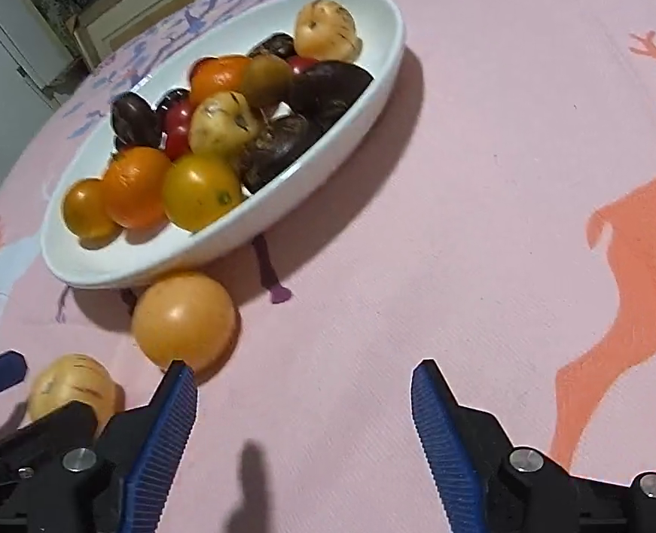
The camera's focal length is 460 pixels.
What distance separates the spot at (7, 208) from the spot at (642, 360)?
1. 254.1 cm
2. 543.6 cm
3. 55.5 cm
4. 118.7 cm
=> 3
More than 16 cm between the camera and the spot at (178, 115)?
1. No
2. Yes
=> 2
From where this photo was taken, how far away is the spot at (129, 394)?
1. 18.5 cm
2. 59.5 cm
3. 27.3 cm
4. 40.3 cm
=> 1
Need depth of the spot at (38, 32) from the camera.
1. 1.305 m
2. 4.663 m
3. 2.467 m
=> 1
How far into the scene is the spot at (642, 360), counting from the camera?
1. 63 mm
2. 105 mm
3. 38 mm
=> 2
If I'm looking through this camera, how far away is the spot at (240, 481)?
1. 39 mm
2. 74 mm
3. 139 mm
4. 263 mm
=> 3
